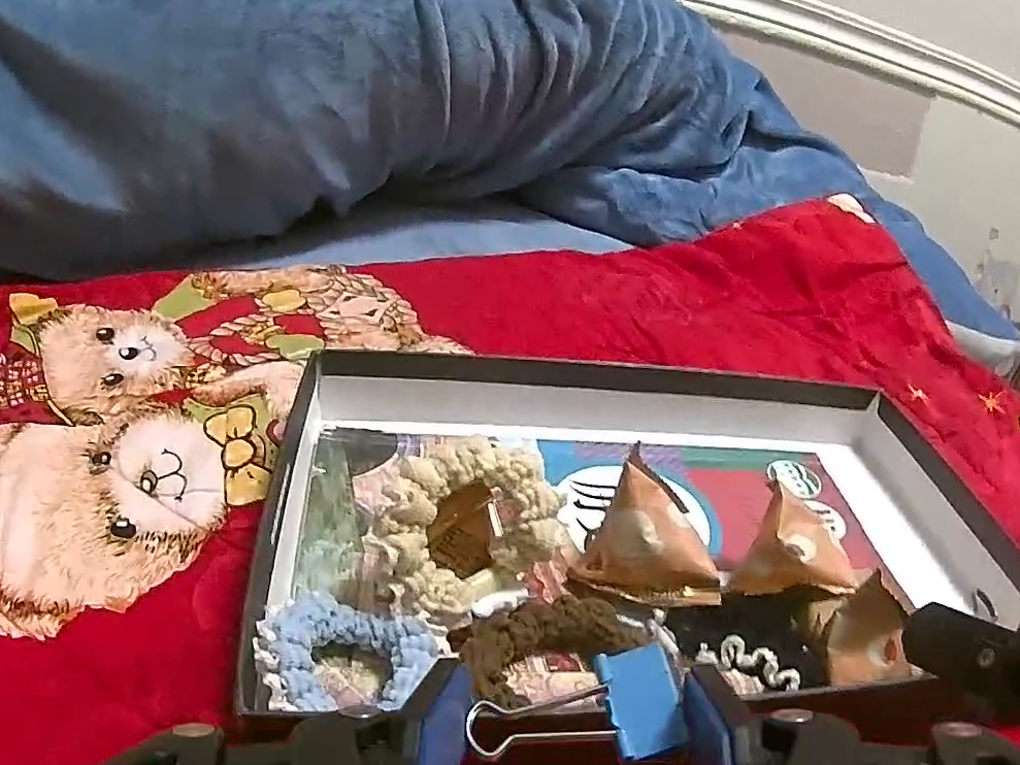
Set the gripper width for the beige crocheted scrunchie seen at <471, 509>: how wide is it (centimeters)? 6.1 cm
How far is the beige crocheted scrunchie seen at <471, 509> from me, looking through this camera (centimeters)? 26.6 cm
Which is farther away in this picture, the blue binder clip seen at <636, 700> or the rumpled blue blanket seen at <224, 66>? the rumpled blue blanket
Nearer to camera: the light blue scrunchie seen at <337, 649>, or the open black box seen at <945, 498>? the light blue scrunchie
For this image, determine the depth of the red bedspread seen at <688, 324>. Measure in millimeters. 566 mm
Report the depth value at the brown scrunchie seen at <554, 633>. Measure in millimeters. 267 mm
